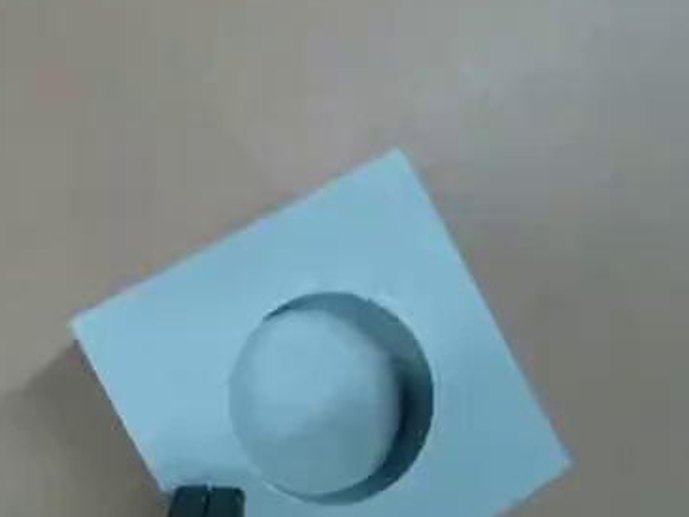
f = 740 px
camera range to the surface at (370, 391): 18.8 centimeters.
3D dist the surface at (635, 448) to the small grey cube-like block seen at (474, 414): 13.0 centimeters.
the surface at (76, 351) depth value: 23.0 centimeters.
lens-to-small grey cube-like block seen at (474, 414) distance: 18.1 centimeters.
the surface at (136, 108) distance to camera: 24.5 centimeters.
